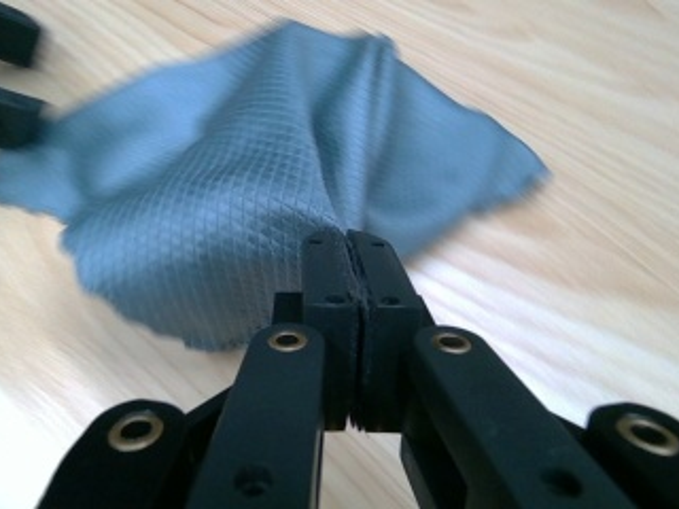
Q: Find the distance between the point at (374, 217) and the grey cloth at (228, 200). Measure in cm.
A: 8
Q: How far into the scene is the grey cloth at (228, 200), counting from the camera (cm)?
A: 10
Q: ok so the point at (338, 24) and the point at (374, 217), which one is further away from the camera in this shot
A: point at (338, 24)
